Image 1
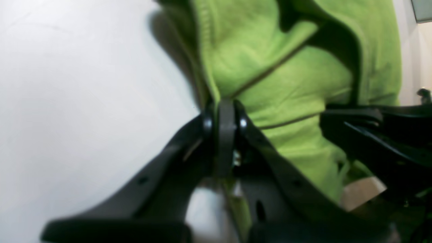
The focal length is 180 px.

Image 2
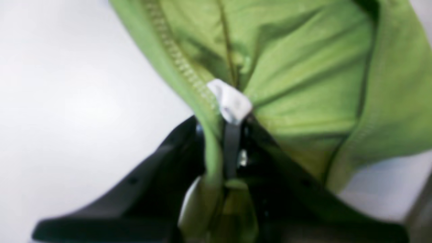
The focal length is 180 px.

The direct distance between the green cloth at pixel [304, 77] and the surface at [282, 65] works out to 16 mm.
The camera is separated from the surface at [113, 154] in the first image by 102 mm.
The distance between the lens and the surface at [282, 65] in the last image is 120 mm.
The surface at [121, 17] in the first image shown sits 108 mm from the camera.
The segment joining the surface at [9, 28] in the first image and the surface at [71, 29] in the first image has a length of 25 mm.
